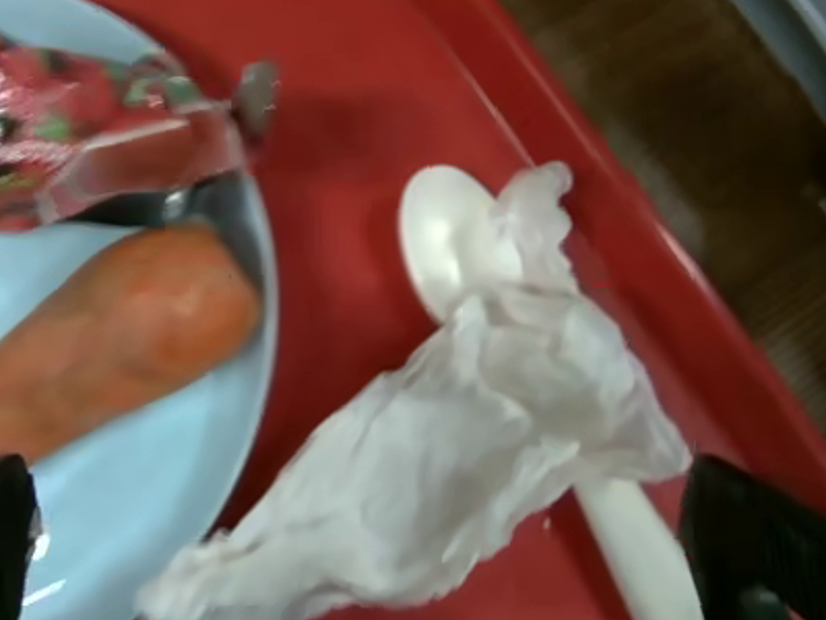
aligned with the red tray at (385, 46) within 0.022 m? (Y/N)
N
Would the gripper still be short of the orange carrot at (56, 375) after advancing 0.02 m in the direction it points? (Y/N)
Y
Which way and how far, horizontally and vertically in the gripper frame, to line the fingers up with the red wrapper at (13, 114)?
0.09 m to the left, 0.03 m up
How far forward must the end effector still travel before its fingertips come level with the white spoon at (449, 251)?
0.09 m
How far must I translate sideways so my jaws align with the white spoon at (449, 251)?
0.02 m to the right
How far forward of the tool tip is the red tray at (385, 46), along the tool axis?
0.14 m
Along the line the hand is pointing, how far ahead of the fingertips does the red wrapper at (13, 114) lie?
0.10 m
